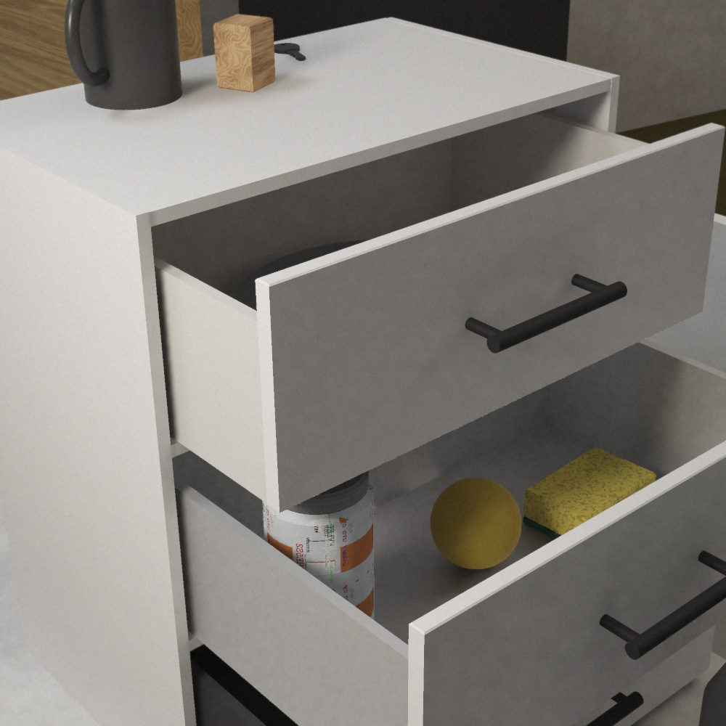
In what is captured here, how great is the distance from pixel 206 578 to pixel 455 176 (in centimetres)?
44.7

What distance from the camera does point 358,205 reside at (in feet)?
3.535

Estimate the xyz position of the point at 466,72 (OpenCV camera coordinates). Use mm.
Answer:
(79, -223, 1006)

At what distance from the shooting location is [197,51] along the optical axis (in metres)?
2.177

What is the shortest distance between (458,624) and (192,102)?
1.456ft

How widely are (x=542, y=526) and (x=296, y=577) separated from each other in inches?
11.45

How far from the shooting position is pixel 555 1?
11.490 ft

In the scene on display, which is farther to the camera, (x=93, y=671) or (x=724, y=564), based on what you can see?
(x=93, y=671)

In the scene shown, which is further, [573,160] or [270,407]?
[573,160]

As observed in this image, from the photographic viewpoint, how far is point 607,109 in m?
1.001

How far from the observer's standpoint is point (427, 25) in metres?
3.198

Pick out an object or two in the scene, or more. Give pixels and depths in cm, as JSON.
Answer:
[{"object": "sponge", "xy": [581, 491], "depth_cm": 99.7}, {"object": "ball", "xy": [475, 523], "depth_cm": 92.5}]

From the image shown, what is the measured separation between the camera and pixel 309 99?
94.7cm

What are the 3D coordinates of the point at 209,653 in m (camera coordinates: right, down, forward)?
(-0.126, 0.238, 1.076)

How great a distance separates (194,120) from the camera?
0.905m

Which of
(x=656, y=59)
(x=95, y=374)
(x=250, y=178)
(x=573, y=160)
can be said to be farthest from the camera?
(x=656, y=59)

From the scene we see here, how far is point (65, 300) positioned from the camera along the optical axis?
856mm

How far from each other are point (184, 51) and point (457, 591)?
144.0 cm
